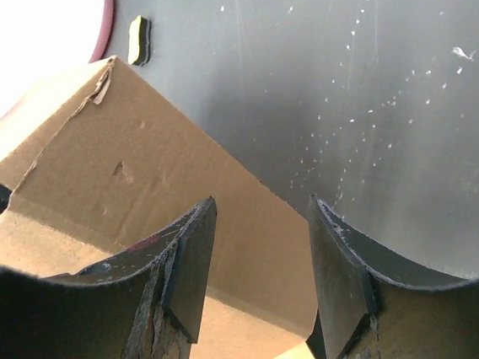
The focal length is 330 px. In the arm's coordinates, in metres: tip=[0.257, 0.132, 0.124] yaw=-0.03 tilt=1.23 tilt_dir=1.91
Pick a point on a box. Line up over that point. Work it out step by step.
Box: at (104, 163)
Where the gripper would land: (377, 211)
Error right in the picture ≈ -0.039 m
Error up in the picture ≈ 0.017 m
Picture right, in the arm's axes = (cos(yaw), sin(yaw)) = (cos(-0.03), sin(-0.03)) = (1.000, -0.030)
Picture up, in the arm's axes = (-sin(yaw), cos(yaw)) = (0.030, 1.000)
Move = error right × picture right + error up × picture up = -0.039 × (1.000, -0.030) + 0.017 × (0.030, 1.000) = (-0.038, 0.018) m
New position = tip + move = (0.257, 0.132) + (-0.038, 0.018) = (0.219, 0.150) m
Length of the move = √((-0.038)² + 0.018²) = 0.042 m
Lined up to begin with (within 0.02 m)? 0.042 ≥ 0.02, so no
